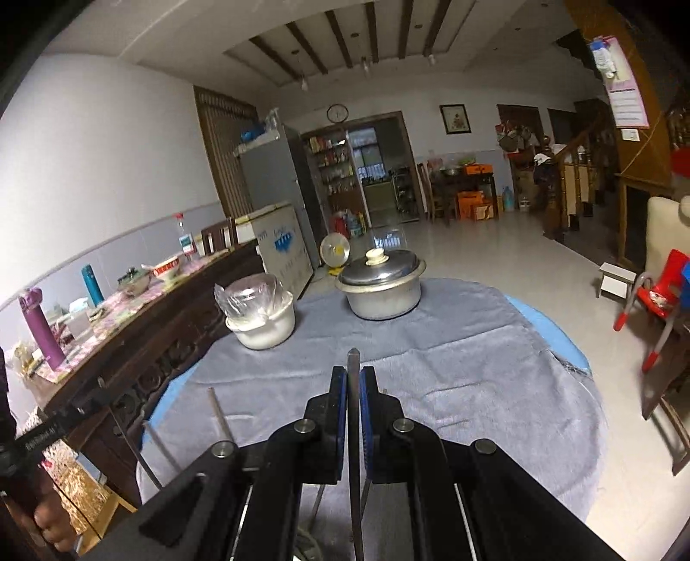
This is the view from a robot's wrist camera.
**Is the gripper opening of 480 mm too narrow to fit around the metal pot at (379, 285)? Yes or no?**
No.

**Should the grey cloth at (468, 369) be moved right or left so that it lands in the horizontal middle of the photo?**
left

**the move from the metal pot at (379, 285) to the grey cloth at (468, 369) in camera left/right, up/down, forward/back? Give it in millimeters.**
right: 133; down: 145; back: 149

